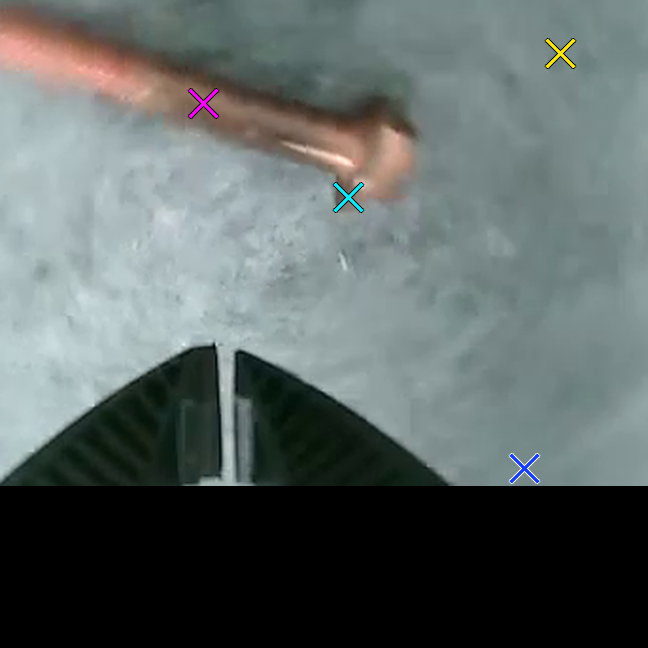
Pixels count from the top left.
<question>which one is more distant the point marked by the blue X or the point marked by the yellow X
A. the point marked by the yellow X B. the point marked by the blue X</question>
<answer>B</answer>
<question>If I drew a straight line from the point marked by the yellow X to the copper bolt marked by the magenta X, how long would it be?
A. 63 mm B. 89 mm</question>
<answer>A</answer>
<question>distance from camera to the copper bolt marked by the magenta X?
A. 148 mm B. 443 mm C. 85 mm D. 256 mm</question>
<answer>A</answer>
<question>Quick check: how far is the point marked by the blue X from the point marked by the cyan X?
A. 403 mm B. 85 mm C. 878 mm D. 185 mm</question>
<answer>B</answer>
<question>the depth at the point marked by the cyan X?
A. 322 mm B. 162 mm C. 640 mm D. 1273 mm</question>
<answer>B</answer>
